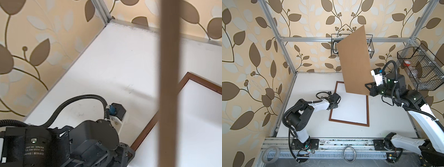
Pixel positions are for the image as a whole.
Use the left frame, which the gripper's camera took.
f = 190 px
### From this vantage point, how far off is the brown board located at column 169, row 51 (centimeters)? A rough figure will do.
That's 6 cm.

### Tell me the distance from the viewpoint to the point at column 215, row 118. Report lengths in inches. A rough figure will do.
Maybe 18 in.

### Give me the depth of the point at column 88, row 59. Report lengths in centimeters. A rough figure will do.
About 83 cm.

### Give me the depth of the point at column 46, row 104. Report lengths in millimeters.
769 mm, roughly.

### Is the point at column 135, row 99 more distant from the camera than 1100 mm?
No

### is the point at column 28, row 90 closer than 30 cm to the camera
No

